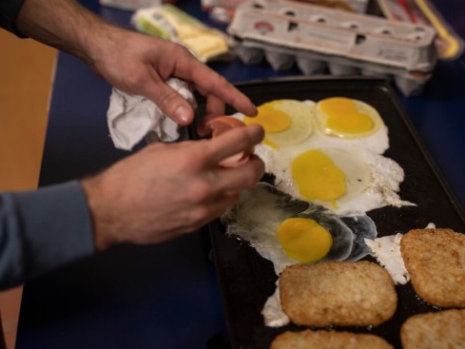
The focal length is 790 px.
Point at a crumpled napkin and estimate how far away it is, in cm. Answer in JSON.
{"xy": [143, 117], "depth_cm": 87.1}
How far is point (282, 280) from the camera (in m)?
0.765
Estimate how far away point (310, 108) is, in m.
0.956
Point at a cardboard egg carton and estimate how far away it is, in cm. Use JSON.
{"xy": [332, 41], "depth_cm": 102.8}
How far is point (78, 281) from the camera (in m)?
0.802
